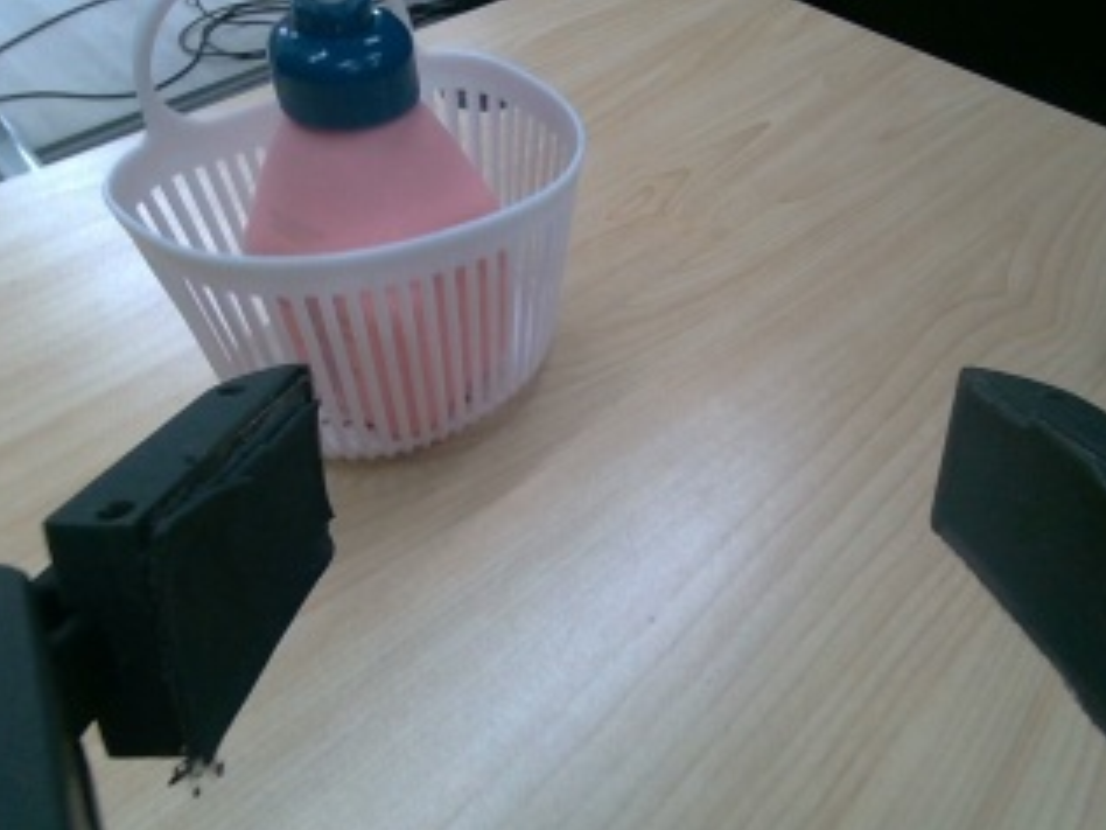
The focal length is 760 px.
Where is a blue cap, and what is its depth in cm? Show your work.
Position in the image: (344, 57)
Endpoints: (271, 63), (414, 63)
Span in pixels = 414 - 271 = 143 px
Real span ≈ 3.6 cm
Distance from the camera = focal length * real span / span in pixels = 760 * 3.6 / 143 = 19.1 cm
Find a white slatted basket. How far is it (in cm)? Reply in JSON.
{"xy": [369, 295], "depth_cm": 20.9}
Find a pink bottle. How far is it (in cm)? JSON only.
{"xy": [369, 183], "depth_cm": 20.5}
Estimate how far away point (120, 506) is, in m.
0.068
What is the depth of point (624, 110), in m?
0.427
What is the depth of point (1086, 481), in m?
0.076
